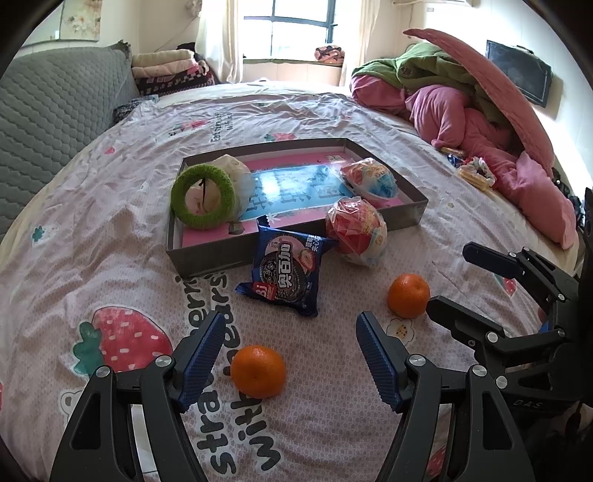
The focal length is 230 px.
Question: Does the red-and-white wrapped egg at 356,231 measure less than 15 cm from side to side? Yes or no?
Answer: yes

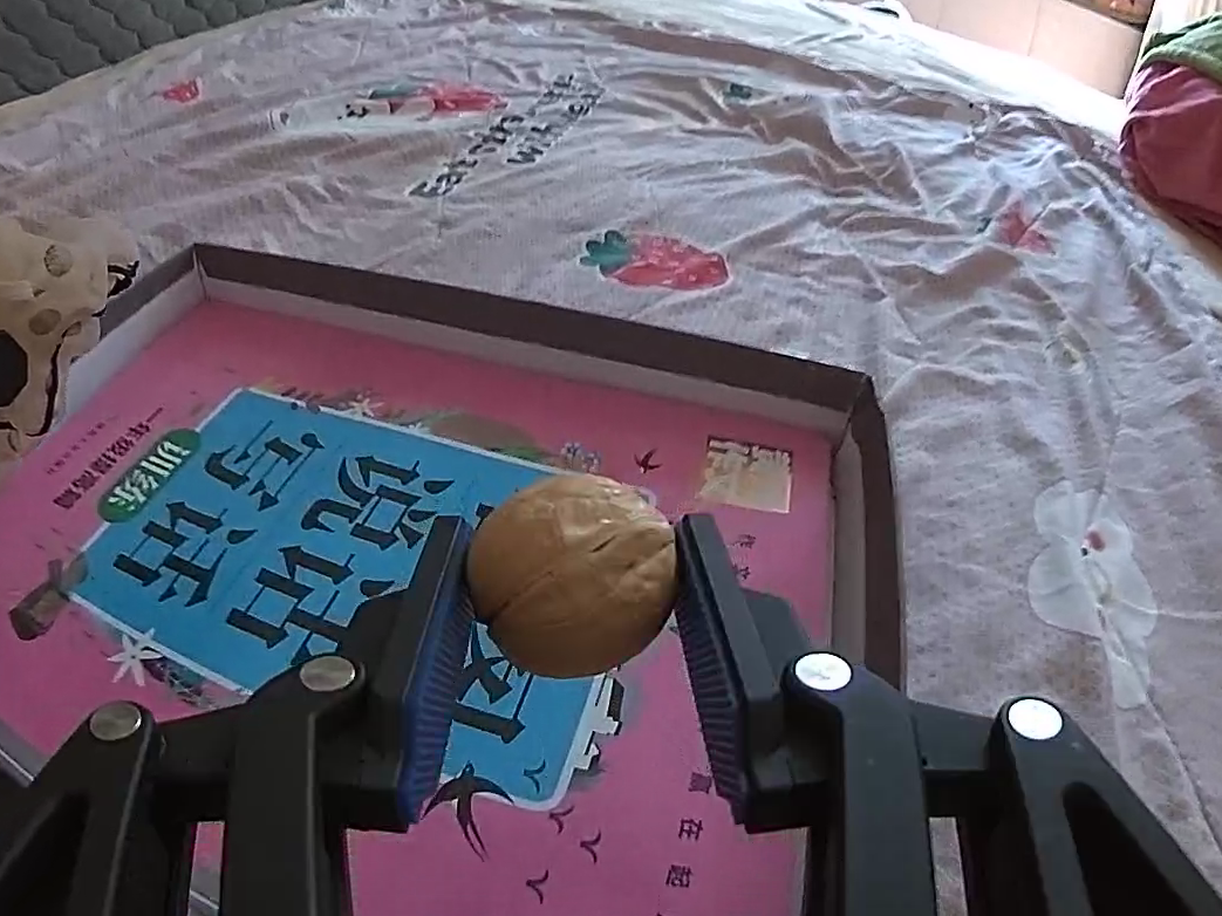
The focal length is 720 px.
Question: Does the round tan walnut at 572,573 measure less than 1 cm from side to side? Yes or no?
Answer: no

